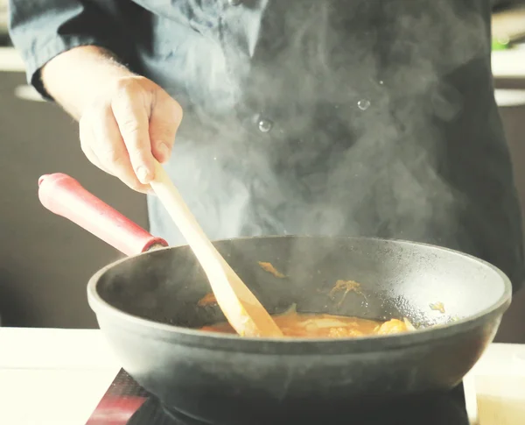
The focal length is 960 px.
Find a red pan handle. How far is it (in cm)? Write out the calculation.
Pixel: (94, 214)
Endpoints: (38, 180), (166, 245)
Size in pixels = √((166 − 38)² + (245 − 180)²) = 144 px
True size ≈ 10.8 cm
Distance = focal length × true size / size in pixels = 960 × 10.8 / 144 = 72.0 cm
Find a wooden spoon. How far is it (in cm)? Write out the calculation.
Pixel: (215, 266)
Endpoints: (156, 161), (262, 335)
Size in pixels = √((262 − 156)² + (335 − 161)²) = 204 px
True size ≈ 14.2 cm
Distance = focal length × true size / size in pixels = 960 × 14.2 / 204 = 66.8 cm
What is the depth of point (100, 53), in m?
0.851
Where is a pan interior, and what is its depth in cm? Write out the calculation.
Pixel: (311, 282)
Endpoints: (97, 286), (507, 282)
Size in pixels = √((507 − 97)² + (286 − 282)²) = 410 px
True size ≈ 30.5 cm
Distance = focal length × true size / size in pixels = 960 × 30.5 / 410 = 71.4 cm
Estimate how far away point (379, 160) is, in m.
0.831
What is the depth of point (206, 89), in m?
0.851
